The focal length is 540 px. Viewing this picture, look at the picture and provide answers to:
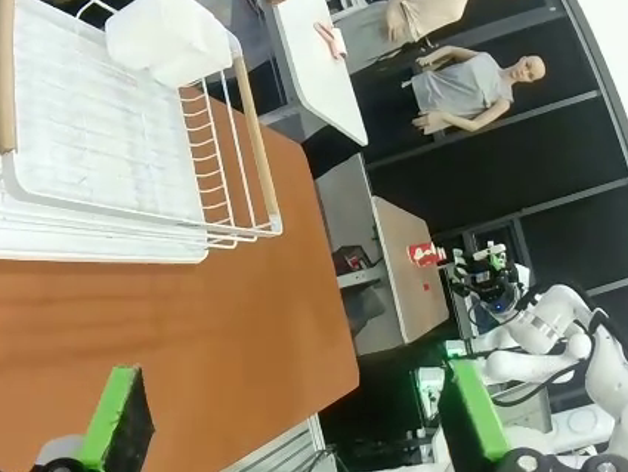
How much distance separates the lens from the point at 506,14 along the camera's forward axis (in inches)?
185.72

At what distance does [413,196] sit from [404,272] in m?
2.92

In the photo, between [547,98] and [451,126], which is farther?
[547,98]

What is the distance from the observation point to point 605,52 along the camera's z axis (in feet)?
14.29

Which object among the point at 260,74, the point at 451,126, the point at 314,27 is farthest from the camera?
the point at 451,126

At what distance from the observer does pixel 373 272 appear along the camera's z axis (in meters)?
2.09

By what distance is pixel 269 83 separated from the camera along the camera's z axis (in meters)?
2.44

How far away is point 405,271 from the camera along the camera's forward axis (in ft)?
7.28

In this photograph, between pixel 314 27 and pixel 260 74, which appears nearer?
pixel 314 27

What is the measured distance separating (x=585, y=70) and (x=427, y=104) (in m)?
2.67

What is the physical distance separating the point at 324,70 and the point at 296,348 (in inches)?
34.10

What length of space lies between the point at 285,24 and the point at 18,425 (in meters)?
1.16

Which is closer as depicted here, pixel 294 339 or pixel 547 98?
pixel 294 339

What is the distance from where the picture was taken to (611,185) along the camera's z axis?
4.29 m

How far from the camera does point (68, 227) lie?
0.52m

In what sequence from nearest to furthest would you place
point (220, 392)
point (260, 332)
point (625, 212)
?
point (220, 392) → point (260, 332) → point (625, 212)

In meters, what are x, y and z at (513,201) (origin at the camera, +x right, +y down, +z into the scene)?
(1.817, -0.304, 4.646)

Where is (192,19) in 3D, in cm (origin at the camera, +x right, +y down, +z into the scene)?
(-14.9, -26.9, 61.9)

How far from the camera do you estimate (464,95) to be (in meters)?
2.79

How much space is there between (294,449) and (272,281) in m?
0.36

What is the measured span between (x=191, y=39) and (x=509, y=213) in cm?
447.5

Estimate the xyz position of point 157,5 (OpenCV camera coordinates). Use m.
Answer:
(-0.181, -0.269, 0.567)

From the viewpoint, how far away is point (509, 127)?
15.427 feet
